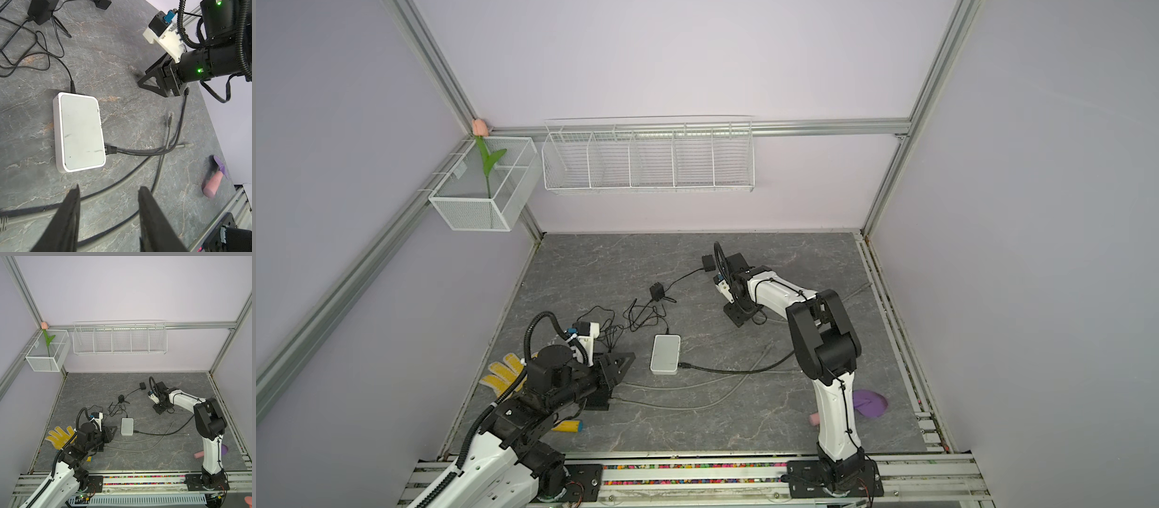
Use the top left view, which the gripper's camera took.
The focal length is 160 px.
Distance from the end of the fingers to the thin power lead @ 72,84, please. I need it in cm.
It's 20.8 centimetres.

